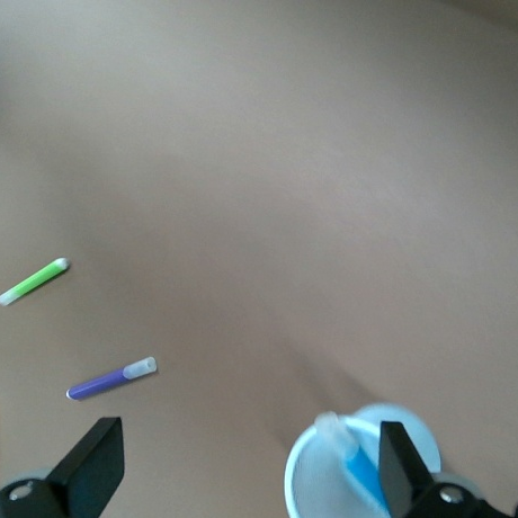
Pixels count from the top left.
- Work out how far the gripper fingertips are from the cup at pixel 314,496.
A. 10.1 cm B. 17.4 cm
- B
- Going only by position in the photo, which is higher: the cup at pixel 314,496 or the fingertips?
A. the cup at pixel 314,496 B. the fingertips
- B
